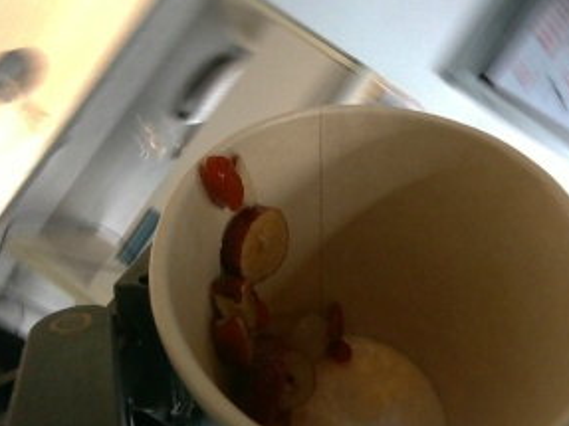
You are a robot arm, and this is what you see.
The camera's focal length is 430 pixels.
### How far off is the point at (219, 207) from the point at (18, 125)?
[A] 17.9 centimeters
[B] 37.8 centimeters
[B] 37.8 centimeters

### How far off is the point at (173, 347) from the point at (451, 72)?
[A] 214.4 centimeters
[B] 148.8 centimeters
[B] 148.8 centimeters

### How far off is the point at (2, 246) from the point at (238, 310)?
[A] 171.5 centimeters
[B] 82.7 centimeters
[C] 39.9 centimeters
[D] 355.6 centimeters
[A] 171.5 centimeters

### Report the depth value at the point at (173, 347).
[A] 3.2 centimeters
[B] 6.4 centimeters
[B] 6.4 centimeters

